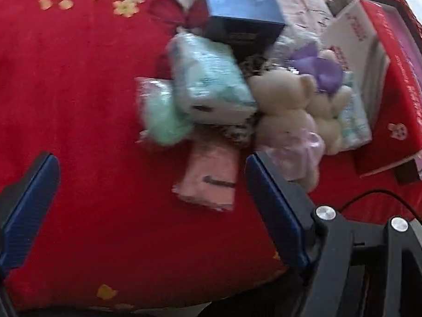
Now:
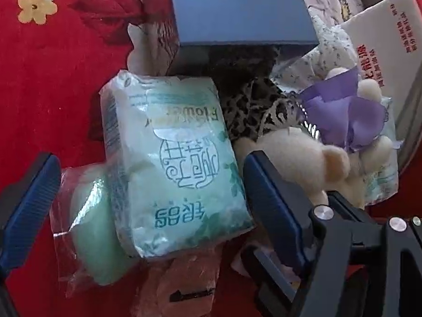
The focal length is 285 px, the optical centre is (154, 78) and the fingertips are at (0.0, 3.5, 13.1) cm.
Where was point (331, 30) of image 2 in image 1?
[303, 31]
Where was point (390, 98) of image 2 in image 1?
[352, 71]
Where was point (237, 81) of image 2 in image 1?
[245, 53]
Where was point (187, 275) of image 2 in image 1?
[216, 165]
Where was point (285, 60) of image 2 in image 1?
[272, 43]
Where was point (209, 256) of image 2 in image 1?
[231, 155]
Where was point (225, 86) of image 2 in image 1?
[237, 55]
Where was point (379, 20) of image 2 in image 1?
[340, 24]
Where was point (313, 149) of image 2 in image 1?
[293, 77]
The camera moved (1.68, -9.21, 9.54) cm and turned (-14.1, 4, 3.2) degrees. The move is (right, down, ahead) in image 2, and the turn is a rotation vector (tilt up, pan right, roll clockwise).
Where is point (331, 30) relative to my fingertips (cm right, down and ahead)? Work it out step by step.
In image 1: (303, 31)
Lens distortion: large, but it mostly cancels out here
With the camera's turn undone = (303, 31) rotated by (14.1, -4, -3.2) degrees = (284, -51)
Shift in y = -51 − 30 = -81 px
Pixels from centre = -51 − 78 = -129 px
Depth = (focal length × move down − pixels from centre × move ahead) ÷ shift = (285 × (-9.21) − (-129) × 9.54) ÷ (-81) = (-2624.85 − (-1230.66)) ÷ (-81) = -1394.19 ÷ (-81) = 17.2 cm
Right of the camera ≈ 12.5 cm
Down from the camera ≈ -3.4 cm
Offset = (right, down, depth) − fingertips = (12.5, -3.4, 17.2) − (0.0, 3.5, 13.1) = (12.5, -6.9, 4.1) cm
Between the fingers? no
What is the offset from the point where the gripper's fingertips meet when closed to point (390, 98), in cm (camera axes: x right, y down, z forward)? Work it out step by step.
In image 1: (352, 71)
Lens distortion: too large to triangulate
Depth by eye ≈ 15.8 cm
Right of the camera ≈ 17.6 cm
Down from the camera ≈ 1.4 cm
Offset = (right, down, depth) − fingertips = (17.6, 1.4, 15.8) − (0.0, 3.5, 13.1) = (17.6, -2.1, 2.7) cm
Between the fingers? no
